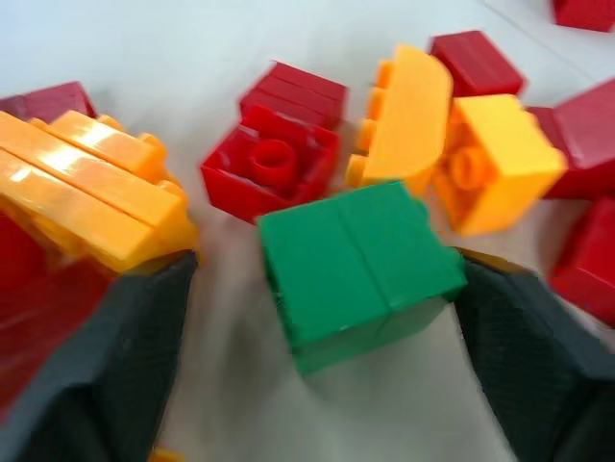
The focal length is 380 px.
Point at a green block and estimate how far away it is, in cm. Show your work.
Position in the image: (357, 273)
Edge pixels: (276, 297), (441, 242)
Span in the image = √((441 − 276)² + (297 − 242)²) = 174 px
Real span ≈ 3.9 cm
Depth = focal length × real span / span in the image = 380 × 3.9 / 174 = 8.5 cm
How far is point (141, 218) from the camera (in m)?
0.087
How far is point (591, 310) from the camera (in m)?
0.105
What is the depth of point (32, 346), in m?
0.082
